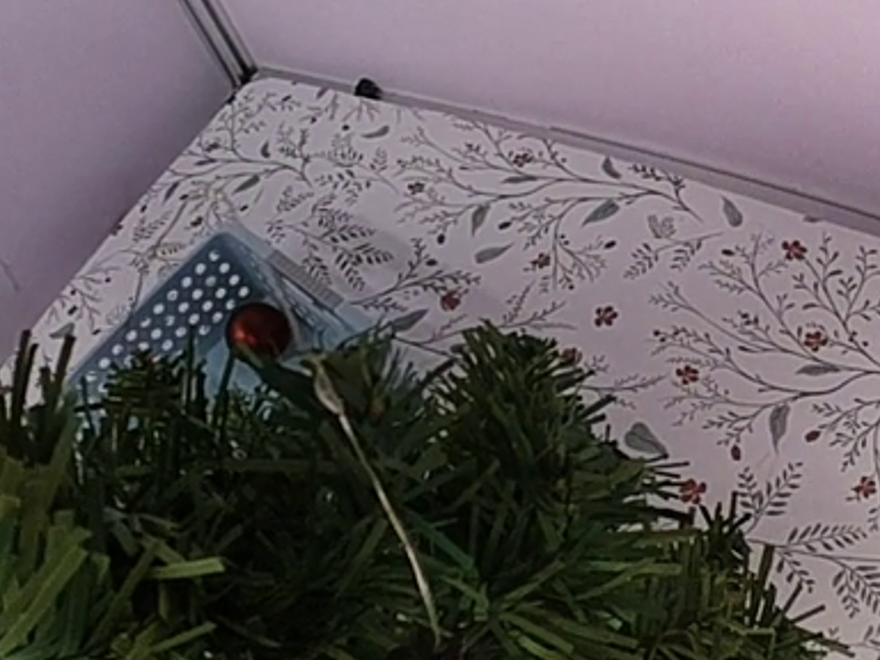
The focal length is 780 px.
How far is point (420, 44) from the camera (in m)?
0.690
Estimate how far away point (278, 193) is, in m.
0.715
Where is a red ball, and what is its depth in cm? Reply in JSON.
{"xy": [260, 328], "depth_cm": 57.1}
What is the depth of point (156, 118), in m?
0.841
